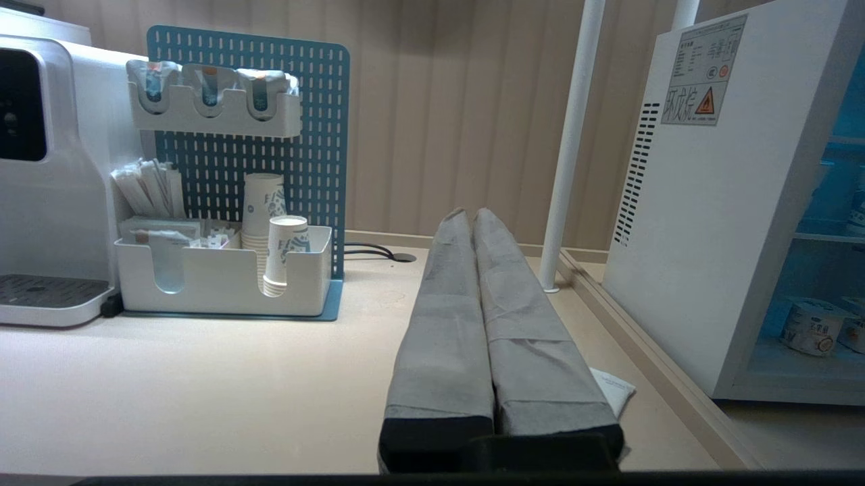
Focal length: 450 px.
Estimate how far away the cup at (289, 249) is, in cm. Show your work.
Actual size: about 5.4 cm
Edge pixels: (268, 248), (307, 251)
Size in the image = sqrt((307 - 268)^2 + (251 - 248)^2) = 39 px
Depth = focal length * actual size / size in the image = 450 * 5.4 / 39 = 62.3 cm
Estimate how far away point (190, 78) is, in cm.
57.7
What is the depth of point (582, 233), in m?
1.04
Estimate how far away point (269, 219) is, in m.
0.66
